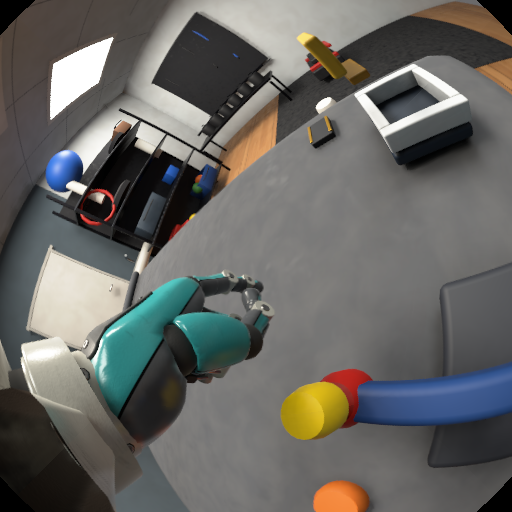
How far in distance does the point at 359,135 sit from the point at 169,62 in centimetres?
454.6

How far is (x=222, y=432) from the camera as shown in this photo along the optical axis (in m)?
0.20

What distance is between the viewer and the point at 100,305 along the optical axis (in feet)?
6.88

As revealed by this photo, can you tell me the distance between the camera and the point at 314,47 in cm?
7.8

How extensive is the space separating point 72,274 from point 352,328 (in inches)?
120.91

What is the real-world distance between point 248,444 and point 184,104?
5.07 meters

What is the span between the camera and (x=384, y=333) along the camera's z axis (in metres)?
0.12

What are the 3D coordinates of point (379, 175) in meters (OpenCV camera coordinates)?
(0.123, -0.080, 0.166)

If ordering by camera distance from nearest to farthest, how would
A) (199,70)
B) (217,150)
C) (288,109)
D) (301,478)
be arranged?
(301,478) < (288,109) < (199,70) < (217,150)

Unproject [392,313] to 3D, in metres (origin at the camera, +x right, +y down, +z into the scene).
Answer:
(0.100, 0.042, 0.122)

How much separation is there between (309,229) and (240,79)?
4239 millimetres

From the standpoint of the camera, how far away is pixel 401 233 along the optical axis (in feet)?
0.44

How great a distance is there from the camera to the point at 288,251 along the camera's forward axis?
0.23 meters

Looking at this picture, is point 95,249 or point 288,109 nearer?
point 95,249

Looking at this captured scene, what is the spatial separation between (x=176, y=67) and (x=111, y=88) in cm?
138.1

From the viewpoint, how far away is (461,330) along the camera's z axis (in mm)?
60

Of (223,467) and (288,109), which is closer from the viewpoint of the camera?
(223,467)

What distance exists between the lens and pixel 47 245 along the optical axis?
1749 mm

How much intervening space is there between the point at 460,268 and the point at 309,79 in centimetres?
375.3

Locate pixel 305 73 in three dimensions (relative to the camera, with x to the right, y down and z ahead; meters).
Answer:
(0.914, -3.368, 2.609)

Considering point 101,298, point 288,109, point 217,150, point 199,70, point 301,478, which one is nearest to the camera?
point 301,478

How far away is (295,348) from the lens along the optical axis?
177 millimetres
